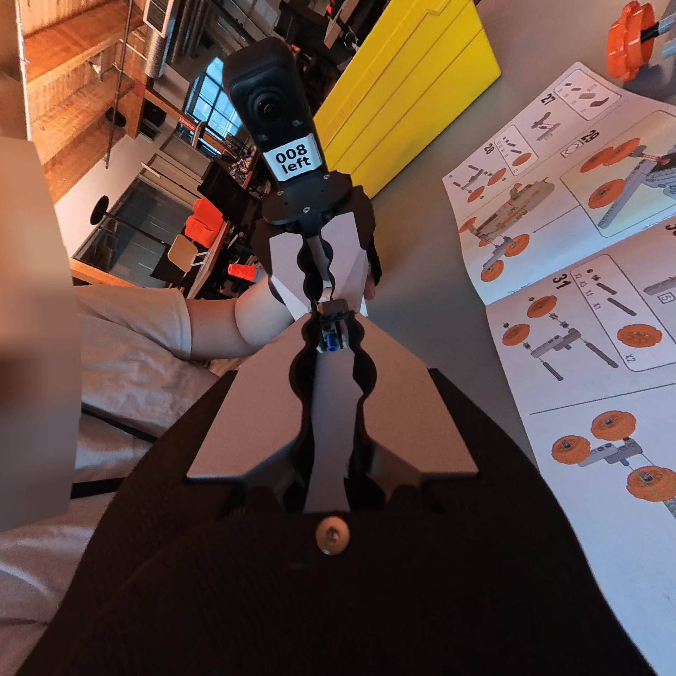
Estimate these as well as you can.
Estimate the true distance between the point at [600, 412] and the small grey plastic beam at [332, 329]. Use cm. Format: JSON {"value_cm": 13.6}
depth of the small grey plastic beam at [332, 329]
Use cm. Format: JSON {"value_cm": 14.5}
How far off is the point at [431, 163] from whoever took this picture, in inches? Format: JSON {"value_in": 13.6}
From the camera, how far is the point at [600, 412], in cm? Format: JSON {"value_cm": 13.7}
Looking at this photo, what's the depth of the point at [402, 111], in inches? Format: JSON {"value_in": 13.1}
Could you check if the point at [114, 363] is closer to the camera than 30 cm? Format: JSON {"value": false}
